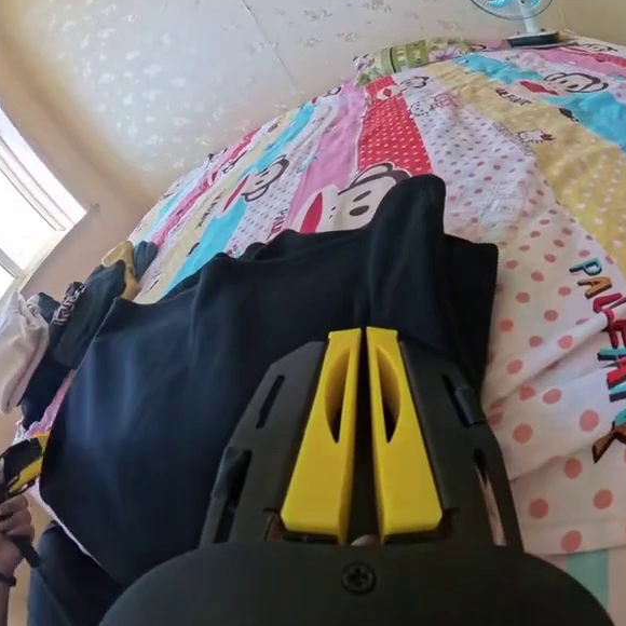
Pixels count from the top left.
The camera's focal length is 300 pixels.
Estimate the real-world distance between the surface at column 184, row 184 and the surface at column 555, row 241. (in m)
roughly 1.627 meters
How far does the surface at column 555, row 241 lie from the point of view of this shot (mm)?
roughly 170 millimeters
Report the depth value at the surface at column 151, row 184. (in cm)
roughly 174.5 centimeters
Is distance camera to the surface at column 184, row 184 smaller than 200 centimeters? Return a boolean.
true
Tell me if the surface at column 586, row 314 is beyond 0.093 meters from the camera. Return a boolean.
true
